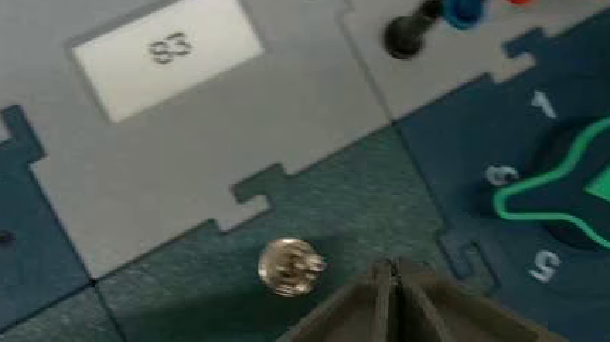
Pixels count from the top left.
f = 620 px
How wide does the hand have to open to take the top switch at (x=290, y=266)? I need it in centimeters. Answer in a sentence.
To fit around the top switch at (x=290, y=266), the fingers should spread 1.9 centimeters.
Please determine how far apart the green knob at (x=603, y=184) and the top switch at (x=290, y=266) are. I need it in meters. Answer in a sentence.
The Euclidean distance from the green knob at (x=603, y=184) to the top switch at (x=290, y=266) measures 0.097 meters.
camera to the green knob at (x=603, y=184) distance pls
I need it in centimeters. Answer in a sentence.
Along the camera's viewing axis, the green knob at (x=603, y=184) is 18.3 centimeters out.
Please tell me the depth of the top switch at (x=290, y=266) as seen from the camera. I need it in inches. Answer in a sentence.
Measured from the camera, the top switch at (x=290, y=266) is 7.2 inches away.
